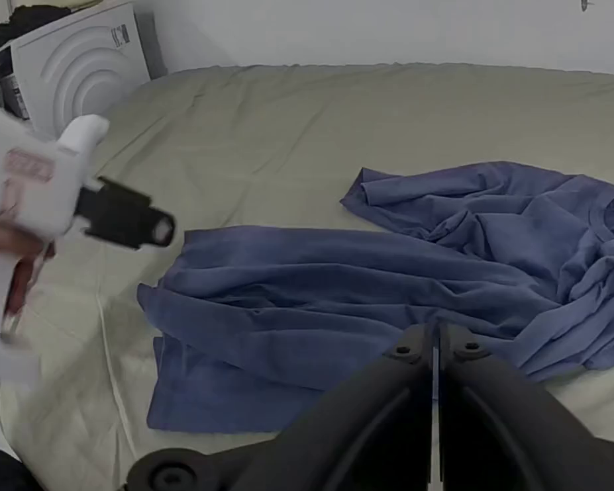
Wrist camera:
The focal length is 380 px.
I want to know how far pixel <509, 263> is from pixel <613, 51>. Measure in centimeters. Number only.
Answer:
90
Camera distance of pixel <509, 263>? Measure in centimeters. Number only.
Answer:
33
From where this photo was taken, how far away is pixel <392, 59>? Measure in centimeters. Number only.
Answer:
102
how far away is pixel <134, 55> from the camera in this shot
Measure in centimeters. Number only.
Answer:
132
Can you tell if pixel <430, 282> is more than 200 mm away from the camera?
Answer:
yes
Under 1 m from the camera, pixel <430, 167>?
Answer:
yes
